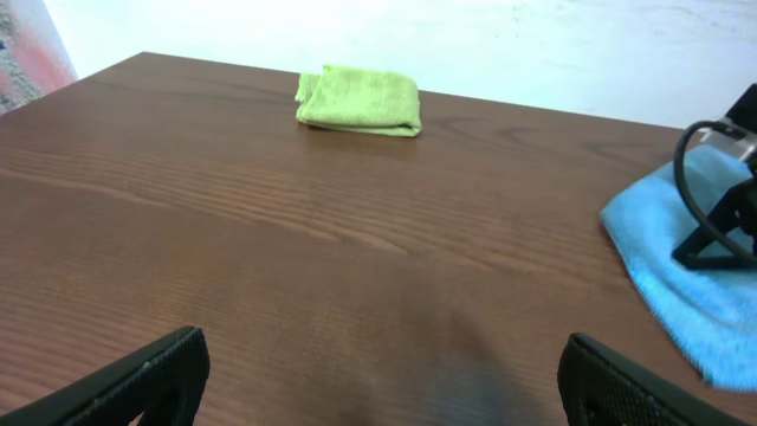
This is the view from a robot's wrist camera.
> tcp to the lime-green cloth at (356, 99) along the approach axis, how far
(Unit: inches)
16in
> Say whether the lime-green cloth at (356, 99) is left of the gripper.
Yep
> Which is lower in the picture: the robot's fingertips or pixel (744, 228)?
The robot's fingertips
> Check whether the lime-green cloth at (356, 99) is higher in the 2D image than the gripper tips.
Yep
